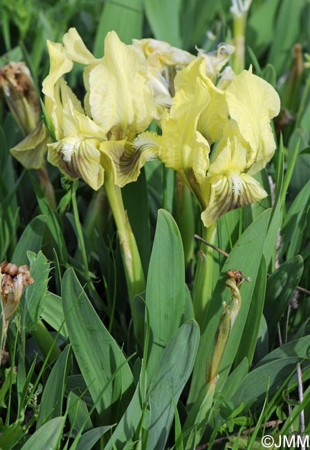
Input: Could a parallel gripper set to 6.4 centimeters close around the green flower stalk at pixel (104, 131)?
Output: yep
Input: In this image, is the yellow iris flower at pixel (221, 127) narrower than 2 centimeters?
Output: nope
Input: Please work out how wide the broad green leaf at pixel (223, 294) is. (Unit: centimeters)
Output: about 1.5 centimeters
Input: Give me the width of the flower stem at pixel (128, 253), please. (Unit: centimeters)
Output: about 0.7 centimeters
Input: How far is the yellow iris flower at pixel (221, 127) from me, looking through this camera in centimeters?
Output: about 33.9 centimeters
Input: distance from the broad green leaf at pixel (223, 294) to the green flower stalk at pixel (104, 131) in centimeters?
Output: about 8.1 centimeters
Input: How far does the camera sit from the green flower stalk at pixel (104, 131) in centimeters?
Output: about 34.9 centimeters
